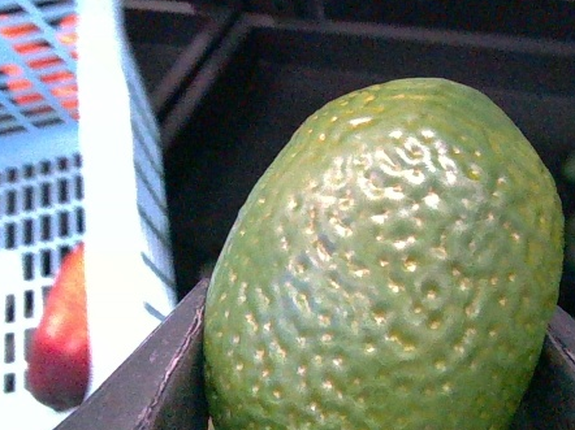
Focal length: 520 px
Distance from camera to the avocado @ (387, 244): does it exceed 20 centimeters? Answer in JSON.
Answer: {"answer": false}
If I'm looking through this camera, how far away is point (288, 169) (centimeters)? Answer in JSON.
Answer: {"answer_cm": 8}
Roughly how far is point (35, 147) from the avocado @ (387, 244) in the actual scene (centimeters)? Answer in JSON.
Answer: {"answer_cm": 42}
How far into the scene is point (427, 347), counting from the camera (centimeters)? Answer in JSON.
Answer: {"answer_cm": 7}
